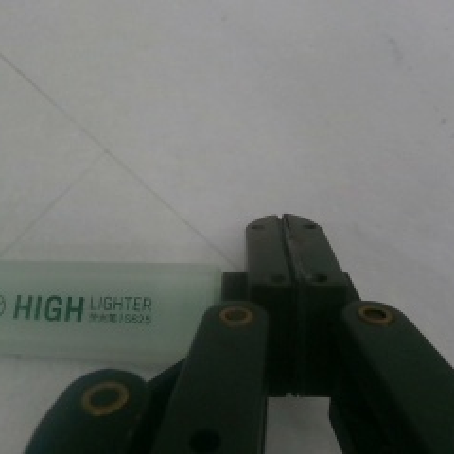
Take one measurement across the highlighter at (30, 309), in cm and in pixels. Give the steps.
Physical size ≈ 2.5 cm
Edges: (30, 354), (32, 261)
Size in pixels = √((32 − 30)² + (354 − 261)²) = 93 px
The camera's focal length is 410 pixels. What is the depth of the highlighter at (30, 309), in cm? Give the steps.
Distance from the camera = focal length × physical size / size in pixels = 410 × 2.5 / 93 = 11.0 cm
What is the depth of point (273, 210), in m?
0.123
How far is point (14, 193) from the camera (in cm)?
13.0
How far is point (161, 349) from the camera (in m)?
0.088
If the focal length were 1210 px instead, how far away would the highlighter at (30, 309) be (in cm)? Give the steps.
Distance from the camera = focal length × physical size / size in pixels = 1210 × 2.5 / 93 = 32.5 cm
